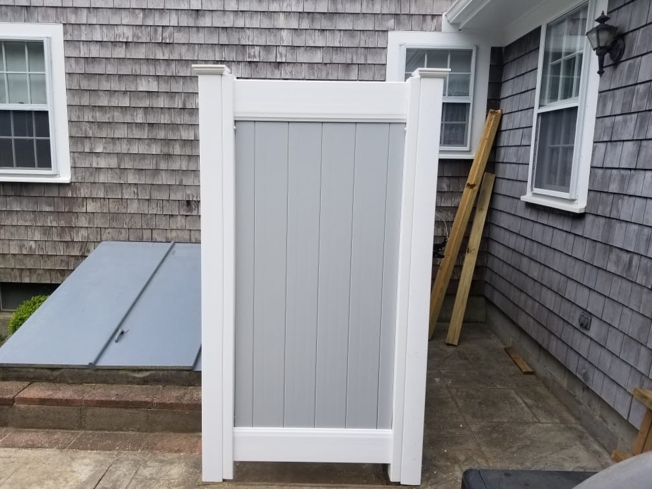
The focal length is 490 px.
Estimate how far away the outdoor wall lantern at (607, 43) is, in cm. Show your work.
Endpoints: (601, 11), (617, 64)
Physical size: about 31.2 cm
Size in pixels = sqrt((617 - 601)^2 + (64 - 11)^2) = 55 px
Depth = focal length * physical size / size in pixels = 490 * 31.2 / 55 = 278.0 cm
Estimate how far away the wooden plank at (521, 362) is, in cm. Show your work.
Endpoints: (505, 346), (530, 374)
Physical size: about 30.0 cm
Size in pixels = sqrt((530 - 505)^2 + (374 - 346)^2) = 38 px
Depth = focal length * physical size / size in pixels = 490 * 30.0 / 38 = 386.8 cm
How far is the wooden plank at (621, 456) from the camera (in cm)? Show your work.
Endpoints: (612, 452), (630, 456)
Physical size: about 10.2 cm
Size in pixels = sqrt((630 - 612)^2 + (456 - 452)^2) = 18 px
Depth = focal length * physical size / size in pixels = 490 * 10.2 / 18 = 277.7 cm
